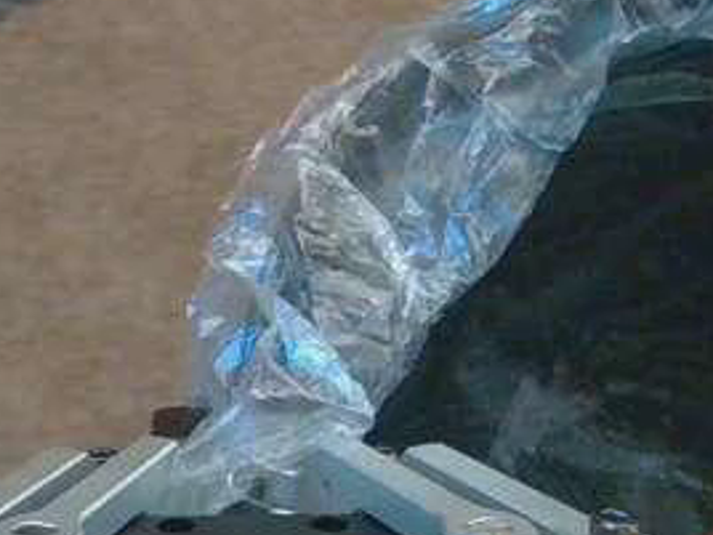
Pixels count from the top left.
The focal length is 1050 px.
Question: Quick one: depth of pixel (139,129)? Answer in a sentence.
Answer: Along the camera's viewing axis, pixel (139,129) is 60.9 cm out.

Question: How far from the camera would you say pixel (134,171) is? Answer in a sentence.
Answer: Relative to the camera, pixel (134,171) sits at a depth of 59.3 cm.

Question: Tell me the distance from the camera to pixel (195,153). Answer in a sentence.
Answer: Relative to the camera, pixel (195,153) sits at a depth of 61.1 cm.

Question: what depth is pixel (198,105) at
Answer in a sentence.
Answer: Judging by eye, pixel (198,105) is 63.0 cm from the camera.

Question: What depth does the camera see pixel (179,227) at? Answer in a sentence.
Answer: Pixel (179,227) has a depth from the camera of 58.3 cm.

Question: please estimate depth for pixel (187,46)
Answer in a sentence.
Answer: Measured from the camera, pixel (187,46) is 64.9 cm away.

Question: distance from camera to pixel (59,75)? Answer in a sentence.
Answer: Pixel (59,75) sits 61.2 cm from the camera.

